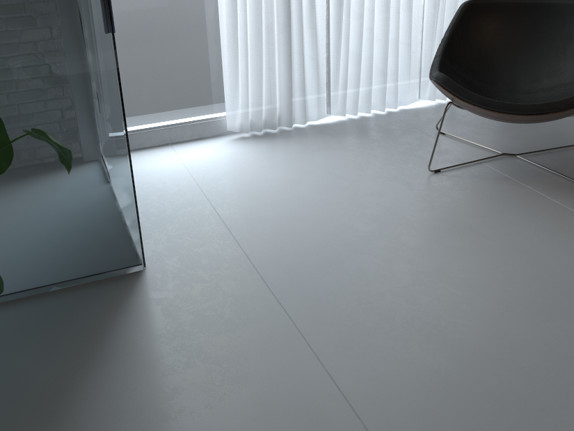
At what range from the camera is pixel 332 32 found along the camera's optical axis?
3.33 metres

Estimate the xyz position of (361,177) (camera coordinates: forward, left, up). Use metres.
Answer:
(2.84, -0.34, 0.18)

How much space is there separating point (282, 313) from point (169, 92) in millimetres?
1718

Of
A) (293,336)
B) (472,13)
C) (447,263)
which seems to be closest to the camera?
(293,336)

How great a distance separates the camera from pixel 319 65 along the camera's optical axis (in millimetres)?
3380

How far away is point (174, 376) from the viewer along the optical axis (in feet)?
5.61

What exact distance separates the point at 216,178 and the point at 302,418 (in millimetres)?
1510

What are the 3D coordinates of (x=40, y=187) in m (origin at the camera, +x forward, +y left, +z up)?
(1.92, 0.78, 0.09)

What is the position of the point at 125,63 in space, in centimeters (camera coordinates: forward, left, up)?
(307, 83, 78)

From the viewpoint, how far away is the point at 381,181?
9.15 ft

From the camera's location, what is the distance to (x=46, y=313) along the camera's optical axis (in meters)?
1.97

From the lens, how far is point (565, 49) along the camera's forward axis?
2922 mm

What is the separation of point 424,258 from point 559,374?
0.63 metres

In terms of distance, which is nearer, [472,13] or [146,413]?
[146,413]

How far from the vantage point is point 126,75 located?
3103mm

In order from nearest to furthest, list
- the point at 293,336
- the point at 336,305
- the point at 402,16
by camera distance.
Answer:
the point at 293,336 → the point at 336,305 → the point at 402,16

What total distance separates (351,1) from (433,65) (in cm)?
68

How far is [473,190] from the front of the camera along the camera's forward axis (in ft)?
8.79

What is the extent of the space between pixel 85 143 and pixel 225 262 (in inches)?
25.4

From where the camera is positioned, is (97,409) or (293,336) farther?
(293,336)

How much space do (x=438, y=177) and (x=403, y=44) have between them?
109cm

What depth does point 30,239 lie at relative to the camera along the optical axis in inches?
78.0

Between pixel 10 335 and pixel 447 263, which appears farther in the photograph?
pixel 447 263
